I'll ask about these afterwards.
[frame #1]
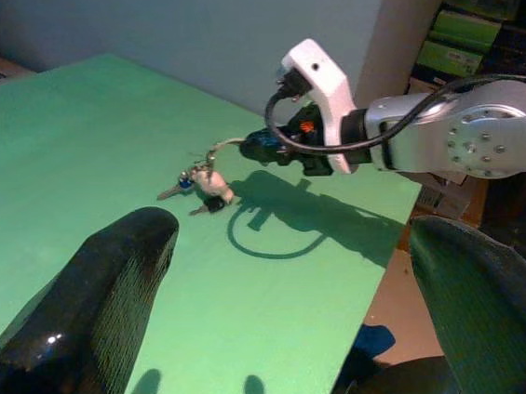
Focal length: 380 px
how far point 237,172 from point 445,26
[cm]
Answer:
66.4 cm.
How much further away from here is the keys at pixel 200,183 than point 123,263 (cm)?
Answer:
34.1 cm.
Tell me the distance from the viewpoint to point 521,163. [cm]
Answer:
24.4 cm.
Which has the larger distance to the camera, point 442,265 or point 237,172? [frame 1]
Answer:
Point 237,172.
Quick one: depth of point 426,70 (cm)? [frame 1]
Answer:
87.7 cm.
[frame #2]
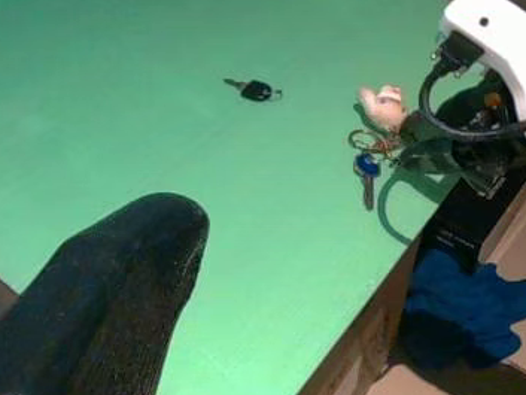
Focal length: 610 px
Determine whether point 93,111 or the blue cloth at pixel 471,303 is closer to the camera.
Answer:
Point 93,111.
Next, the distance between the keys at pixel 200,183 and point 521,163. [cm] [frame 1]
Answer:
28.6 cm.
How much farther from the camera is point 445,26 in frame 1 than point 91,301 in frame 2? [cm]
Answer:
76.5 cm.
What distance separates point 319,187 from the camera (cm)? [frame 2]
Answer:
41.5 cm.
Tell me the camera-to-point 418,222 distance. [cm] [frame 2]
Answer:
39.3 cm.
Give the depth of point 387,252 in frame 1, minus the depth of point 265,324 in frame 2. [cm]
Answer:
5.3 cm.
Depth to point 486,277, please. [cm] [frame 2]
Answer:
92.7 cm.
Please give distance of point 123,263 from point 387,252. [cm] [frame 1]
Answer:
37.3 cm.
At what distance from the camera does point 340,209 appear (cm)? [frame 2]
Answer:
40.2 cm.
